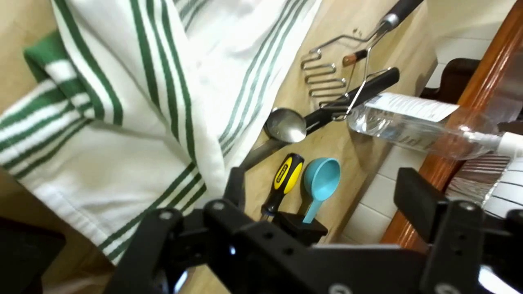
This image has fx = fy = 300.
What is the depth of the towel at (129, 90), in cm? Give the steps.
Physical size ~ 21.4 cm
Opposite edges: (34, 45), (250, 147)
Size in pixels = sqrt((250 - 34)**2 + (147 - 45)**2) = 239 px
Depth = focal length * physical size / size in pixels = 300 * 21.4 / 239 = 26.9 cm
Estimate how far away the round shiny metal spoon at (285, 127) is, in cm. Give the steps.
Physical size ~ 4.4 cm
Opposite edges: (281, 141), (292, 110)
Size in pixels = sqrt((292 - 281)**2 + (141 - 110)**2) = 33 px
Depth = focal length * physical size / size in pixels = 300 * 4.4 / 33 = 40.0 cm
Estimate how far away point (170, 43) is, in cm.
21.5
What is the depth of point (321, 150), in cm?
48.9
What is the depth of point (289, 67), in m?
0.387
